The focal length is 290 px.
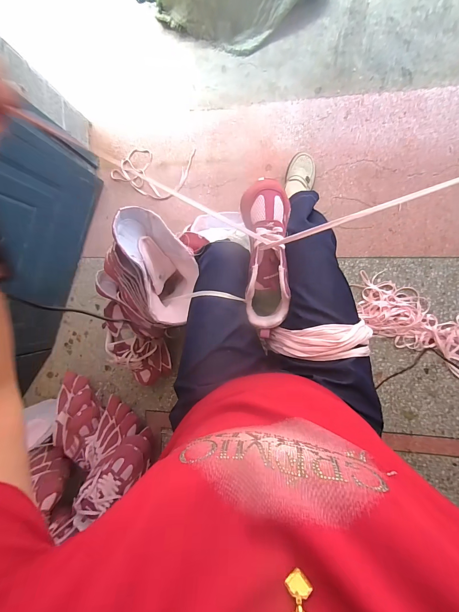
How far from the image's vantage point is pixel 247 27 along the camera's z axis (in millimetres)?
1039

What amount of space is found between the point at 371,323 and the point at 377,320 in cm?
1.8

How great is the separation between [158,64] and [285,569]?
146.8cm

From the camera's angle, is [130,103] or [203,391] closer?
[203,391]

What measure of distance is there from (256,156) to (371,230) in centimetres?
44.8

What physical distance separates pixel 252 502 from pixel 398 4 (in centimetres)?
154.5

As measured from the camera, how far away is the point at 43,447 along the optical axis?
3.345 feet

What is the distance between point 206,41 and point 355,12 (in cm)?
54.3

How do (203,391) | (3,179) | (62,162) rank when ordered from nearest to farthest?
(203,391), (3,179), (62,162)

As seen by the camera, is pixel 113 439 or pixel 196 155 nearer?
pixel 113 439

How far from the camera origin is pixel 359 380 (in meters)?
0.457

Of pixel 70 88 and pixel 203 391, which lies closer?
pixel 203 391

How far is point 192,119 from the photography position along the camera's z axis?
3.408 feet

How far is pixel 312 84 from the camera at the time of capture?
98.5 cm

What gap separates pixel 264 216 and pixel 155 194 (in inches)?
26.88

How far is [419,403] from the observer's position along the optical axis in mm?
884

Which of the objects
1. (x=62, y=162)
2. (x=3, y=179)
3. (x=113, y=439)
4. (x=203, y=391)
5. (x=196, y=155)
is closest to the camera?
(x=203, y=391)

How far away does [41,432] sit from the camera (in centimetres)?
103.8

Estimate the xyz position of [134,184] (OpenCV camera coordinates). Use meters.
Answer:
(-0.344, -0.443, 1.041)

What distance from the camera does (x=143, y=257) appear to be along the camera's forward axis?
0.550 meters

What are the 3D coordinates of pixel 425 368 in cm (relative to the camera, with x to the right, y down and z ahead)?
(60.3, 19.2, 88.1)

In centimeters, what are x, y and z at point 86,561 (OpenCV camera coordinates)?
(-8.5, 15.3, 17.2)

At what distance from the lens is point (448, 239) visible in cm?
86.8
